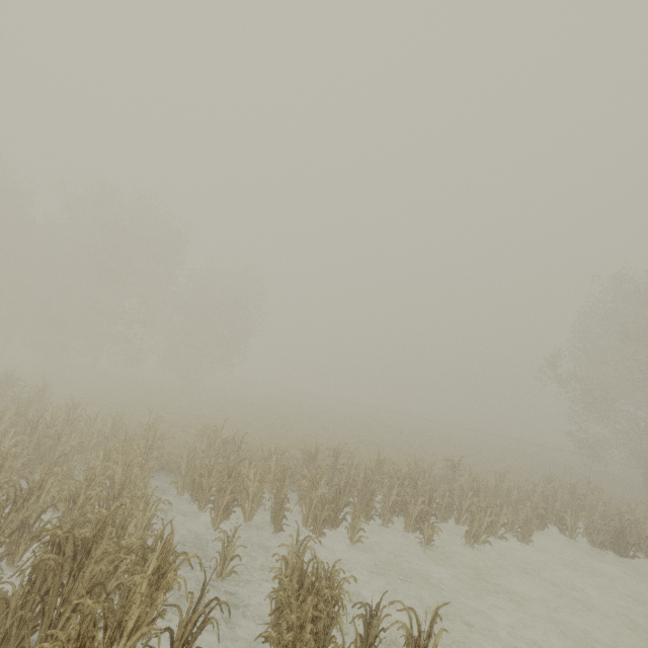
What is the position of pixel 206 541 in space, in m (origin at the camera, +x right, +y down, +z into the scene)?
(-3.08, 5.67, 8.45)

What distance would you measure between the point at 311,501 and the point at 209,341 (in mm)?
28579

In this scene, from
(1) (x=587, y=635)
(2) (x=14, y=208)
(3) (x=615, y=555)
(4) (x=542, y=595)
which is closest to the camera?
(1) (x=587, y=635)

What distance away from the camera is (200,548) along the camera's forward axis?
8133mm

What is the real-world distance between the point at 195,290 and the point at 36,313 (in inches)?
551

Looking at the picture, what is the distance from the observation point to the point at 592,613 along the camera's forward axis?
30.4 ft

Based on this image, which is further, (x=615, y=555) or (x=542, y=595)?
(x=615, y=555)

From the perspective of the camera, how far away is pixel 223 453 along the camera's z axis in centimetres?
1126

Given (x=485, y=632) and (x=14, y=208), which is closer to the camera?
(x=485, y=632)

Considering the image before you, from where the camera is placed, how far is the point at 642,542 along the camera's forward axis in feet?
42.1

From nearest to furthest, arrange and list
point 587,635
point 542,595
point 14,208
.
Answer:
point 587,635
point 542,595
point 14,208

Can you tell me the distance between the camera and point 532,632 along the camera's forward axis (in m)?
7.95

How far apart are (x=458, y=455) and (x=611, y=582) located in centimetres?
1249

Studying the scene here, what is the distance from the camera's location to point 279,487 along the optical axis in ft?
31.9

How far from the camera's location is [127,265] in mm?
30125

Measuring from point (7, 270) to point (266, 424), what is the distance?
27.2 metres

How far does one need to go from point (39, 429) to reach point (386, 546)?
11.2 meters

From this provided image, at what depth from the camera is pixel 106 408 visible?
17.7m

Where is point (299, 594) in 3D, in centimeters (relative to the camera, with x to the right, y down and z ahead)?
(-42, 462, 552)

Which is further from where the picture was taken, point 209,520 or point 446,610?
point 209,520
